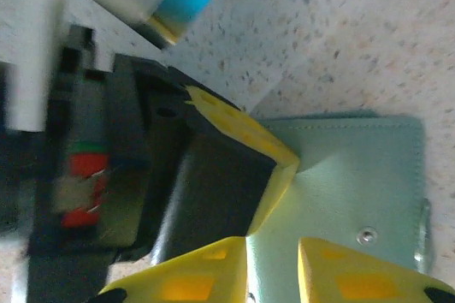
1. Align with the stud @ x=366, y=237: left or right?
Right.
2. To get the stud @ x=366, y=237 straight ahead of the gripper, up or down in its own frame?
Down.
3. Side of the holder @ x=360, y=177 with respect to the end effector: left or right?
Right.
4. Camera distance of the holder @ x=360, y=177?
15.9 cm.
